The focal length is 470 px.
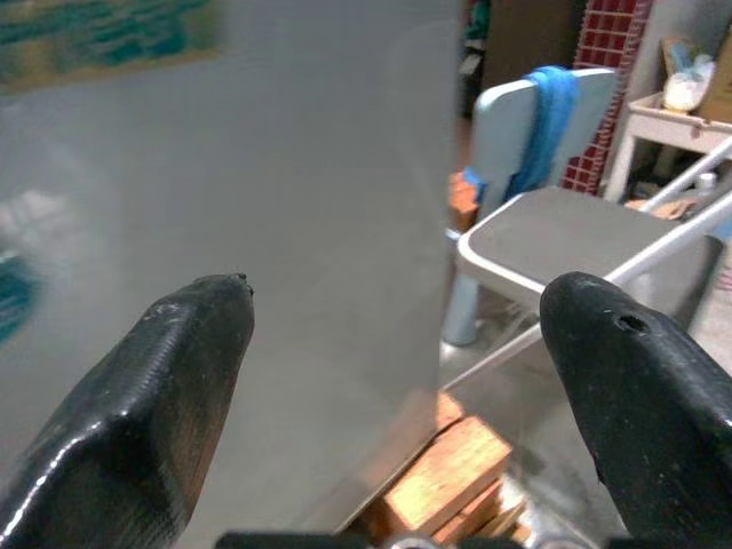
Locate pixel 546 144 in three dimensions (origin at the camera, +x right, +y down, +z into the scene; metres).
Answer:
(0.353, -0.264, 0.942)

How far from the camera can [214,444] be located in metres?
0.084

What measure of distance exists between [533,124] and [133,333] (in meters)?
0.973

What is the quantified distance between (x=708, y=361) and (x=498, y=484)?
83.6 cm

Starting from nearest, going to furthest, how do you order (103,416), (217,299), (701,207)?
(103,416) < (217,299) < (701,207)

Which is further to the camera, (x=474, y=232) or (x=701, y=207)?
(x=474, y=232)

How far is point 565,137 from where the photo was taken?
1008 millimetres

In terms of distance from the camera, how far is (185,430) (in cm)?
7.0

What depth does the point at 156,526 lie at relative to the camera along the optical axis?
66 mm

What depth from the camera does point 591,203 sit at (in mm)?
968

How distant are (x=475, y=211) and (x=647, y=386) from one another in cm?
101.7

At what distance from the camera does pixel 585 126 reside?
1.022 meters

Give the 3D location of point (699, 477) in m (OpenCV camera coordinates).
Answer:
(0.042, 0.026, 0.059)

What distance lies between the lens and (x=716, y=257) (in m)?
0.816

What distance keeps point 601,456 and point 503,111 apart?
0.886 meters

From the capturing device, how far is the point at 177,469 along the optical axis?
0.223ft

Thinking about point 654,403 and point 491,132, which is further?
point 491,132

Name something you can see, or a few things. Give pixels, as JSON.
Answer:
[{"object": "fridge door", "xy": [264, 195]}]
